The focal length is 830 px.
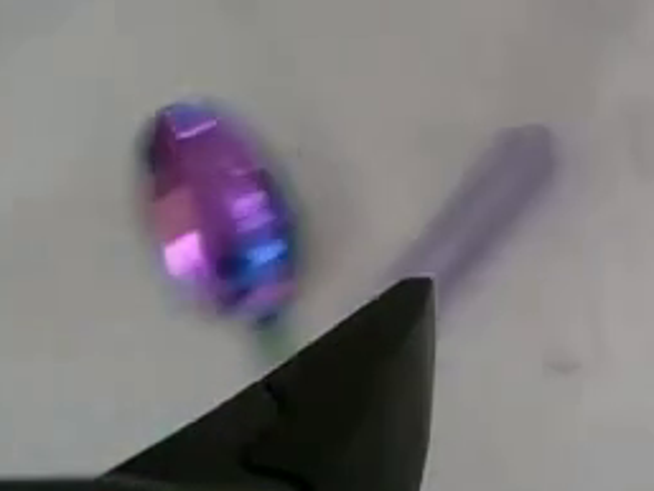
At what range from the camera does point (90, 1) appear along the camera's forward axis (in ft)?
1.065

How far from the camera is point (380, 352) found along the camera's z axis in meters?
0.084

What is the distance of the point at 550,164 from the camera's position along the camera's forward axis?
0.251m

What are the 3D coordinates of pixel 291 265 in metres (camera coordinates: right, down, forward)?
(-0.009, 0.006, 0.258)

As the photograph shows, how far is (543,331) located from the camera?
23.0 cm

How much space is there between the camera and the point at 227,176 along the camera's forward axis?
23.4 cm

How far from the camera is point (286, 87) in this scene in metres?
0.287

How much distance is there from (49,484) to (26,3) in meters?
0.321

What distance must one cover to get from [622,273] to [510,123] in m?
0.062

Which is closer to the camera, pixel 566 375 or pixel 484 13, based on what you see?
pixel 566 375

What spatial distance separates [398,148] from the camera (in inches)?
10.50

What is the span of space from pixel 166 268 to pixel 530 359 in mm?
114

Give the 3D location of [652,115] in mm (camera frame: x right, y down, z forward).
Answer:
(103, -41, 248)

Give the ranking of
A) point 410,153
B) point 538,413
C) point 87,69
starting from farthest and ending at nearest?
point 87,69 > point 410,153 > point 538,413

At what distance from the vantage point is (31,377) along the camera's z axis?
265 mm

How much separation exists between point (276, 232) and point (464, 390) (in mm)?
67

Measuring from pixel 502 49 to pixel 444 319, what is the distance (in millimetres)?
97

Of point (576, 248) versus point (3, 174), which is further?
point (3, 174)

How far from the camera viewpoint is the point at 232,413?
73mm

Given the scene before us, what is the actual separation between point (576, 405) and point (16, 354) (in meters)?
0.163

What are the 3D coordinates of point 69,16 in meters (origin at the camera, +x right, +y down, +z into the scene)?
(-0.091, -0.084, 0.324)

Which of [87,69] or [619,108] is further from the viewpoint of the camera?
[87,69]

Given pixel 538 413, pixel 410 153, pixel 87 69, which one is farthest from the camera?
pixel 87 69
